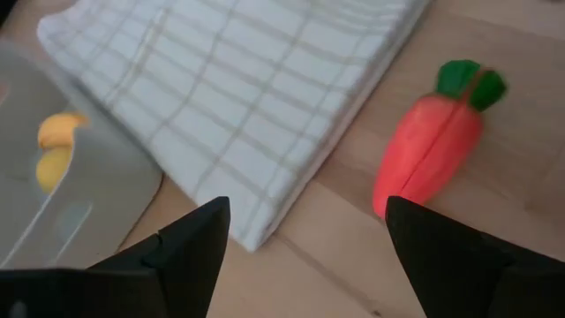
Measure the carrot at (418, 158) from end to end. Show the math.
Physical size ≈ 8.9 cm
Edge pixels: (377, 213), (486, 69)
Size in the image = √((486 − 377)² + (213 − 69)²) = 181 px
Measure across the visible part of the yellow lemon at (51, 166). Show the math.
Physical size ≈ 3.6 cm
Edge pixels: (40, 185), (63, 147)
Size in the image = √((63 − 40)² + (185 − 147)²) = 44 px
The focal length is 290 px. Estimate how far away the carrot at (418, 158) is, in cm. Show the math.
Depth = focal length × physical size ÷ size in the image = 290 × 8.9 ÷ 181 = 14.3 cm
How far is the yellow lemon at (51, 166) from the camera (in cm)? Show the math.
Depth = focal length × physical size ÷ size in the image = 290 × 3.6 ÷ 44 = 23.7 cm
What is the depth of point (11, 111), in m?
0.28
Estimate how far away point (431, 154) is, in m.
0.14
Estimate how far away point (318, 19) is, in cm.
20.0
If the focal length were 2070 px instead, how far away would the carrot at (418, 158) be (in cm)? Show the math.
Depth = focal length × physical size ÷ size in the image = 2070 × 8.9 ÷ 181 = 101.8 cm
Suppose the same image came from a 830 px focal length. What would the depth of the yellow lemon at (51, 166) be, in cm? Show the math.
Depth = focal length × physical size ÷ size in the image = 830 × 3.6 ÷ 44 = 67.9 cm
